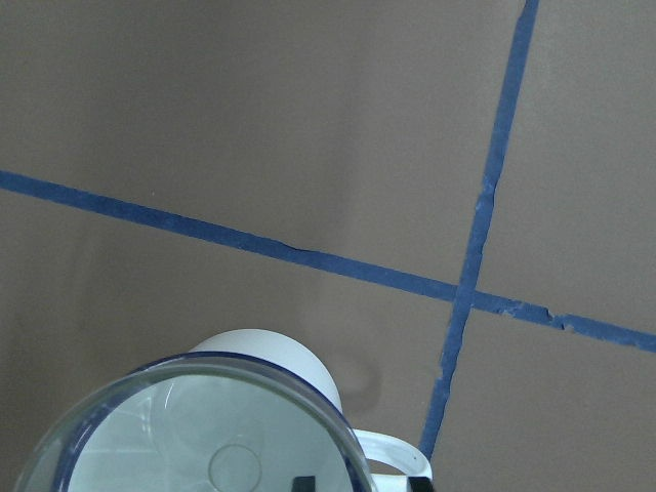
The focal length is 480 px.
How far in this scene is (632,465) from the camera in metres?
0.259

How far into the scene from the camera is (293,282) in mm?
257

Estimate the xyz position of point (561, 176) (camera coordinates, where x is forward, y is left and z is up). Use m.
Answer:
(0.261, -0.127, 0.039)

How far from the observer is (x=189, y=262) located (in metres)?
0.255

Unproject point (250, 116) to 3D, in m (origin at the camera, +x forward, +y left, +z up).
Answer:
(0.257, 0.042, 0.072)

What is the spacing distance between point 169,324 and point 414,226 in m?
0.142

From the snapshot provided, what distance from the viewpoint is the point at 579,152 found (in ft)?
0.857

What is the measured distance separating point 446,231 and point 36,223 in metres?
0.220

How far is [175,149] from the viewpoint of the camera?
25.6cm

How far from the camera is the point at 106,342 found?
0.833ft

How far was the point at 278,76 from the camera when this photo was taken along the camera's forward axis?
258 mm

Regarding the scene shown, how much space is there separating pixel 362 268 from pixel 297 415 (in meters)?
0.092

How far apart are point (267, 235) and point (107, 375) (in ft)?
0.371

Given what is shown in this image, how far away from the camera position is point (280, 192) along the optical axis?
25.7 centimetres

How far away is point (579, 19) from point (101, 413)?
30.8cm

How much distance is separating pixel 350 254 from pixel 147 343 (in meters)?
0.118

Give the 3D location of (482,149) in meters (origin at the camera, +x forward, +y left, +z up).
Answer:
(0.260, -0.084, 0.054)

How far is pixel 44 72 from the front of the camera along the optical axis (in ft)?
0.835
